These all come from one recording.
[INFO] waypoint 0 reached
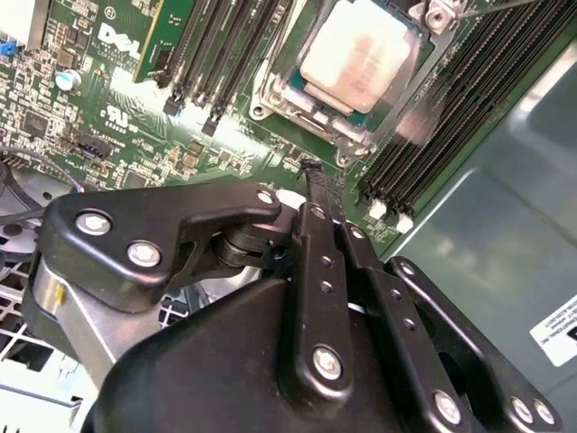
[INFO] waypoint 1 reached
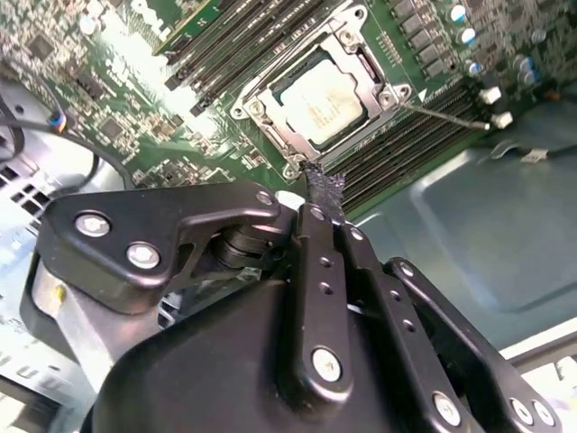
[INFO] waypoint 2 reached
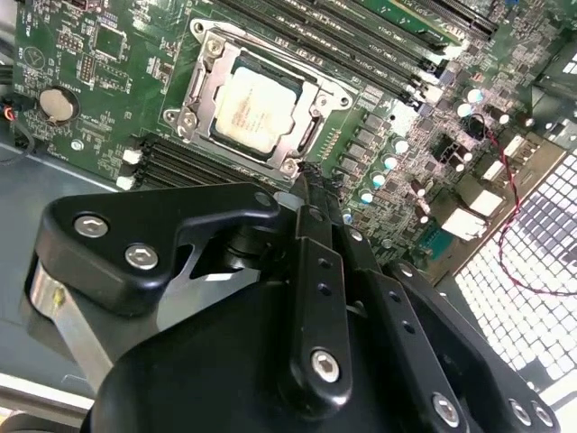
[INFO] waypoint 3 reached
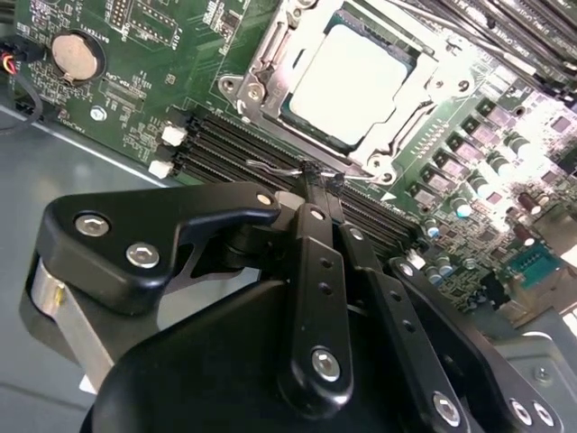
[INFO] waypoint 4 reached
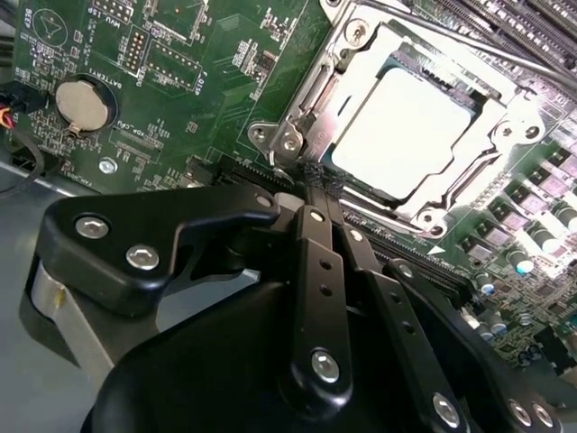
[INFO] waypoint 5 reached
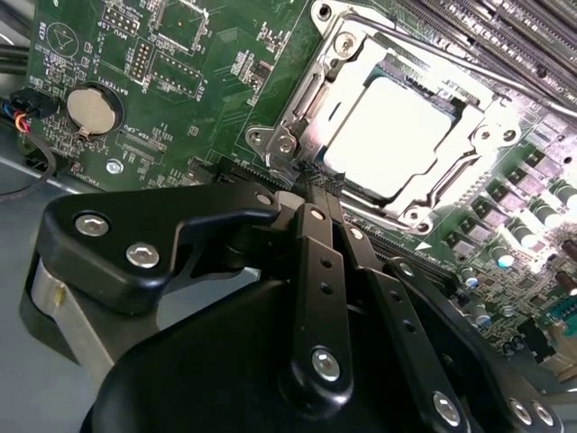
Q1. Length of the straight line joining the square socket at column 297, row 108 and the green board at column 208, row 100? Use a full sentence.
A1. The real-world distance between the square socket at column 297, row 108 and the green board at column 208, row 100 is approximately 38 mm.

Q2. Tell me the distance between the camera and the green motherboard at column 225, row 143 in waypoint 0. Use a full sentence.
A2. Relative to the camera, the green motherboard at column 225, row 143 in waypoint 0 sits at a depth of 201 mm.

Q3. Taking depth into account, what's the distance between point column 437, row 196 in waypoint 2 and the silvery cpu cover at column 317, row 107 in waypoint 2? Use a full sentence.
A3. A straight line from point column 437, row 196 in waypoint 2 to the silvery cpu cover at column 317, row 107 in waypoint 2 would be 105 mm long.

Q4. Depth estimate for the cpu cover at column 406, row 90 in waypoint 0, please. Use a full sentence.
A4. Relative to the camera, the cpu cover at column 406, row 90 in waypoint 0 sits at a depth of 186 mm.

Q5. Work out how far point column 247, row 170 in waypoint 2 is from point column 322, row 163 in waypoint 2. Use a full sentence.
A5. A string stretched from point column 247, row 170 in waypoint 2 to point column 322, row 163 in waypoint 2 would measure 51 mm.

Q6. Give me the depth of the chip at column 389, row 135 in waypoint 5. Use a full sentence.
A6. From the lens, the chip at column 389, row 135 in waypoint 5 is about 147 mm away.

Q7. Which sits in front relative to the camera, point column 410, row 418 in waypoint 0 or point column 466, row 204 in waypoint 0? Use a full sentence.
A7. Of point column 410, row 418 in waypoint 0 and point column 466, row 204 in waypoint 0, the one in front from the camera's view is point column 410, row 418 in waypoint 0.

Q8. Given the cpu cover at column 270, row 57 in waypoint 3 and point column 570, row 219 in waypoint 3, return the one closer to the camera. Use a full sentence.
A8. Comparing how far the cpu cover at column 270, row 57 in waypoint 3 and point column 570, row 219 in waypoint 3 are from the camera, the nearer is the cpu cover at column 270, row 57 in waypoint 3.

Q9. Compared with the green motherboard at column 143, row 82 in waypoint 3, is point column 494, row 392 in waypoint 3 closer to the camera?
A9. yes

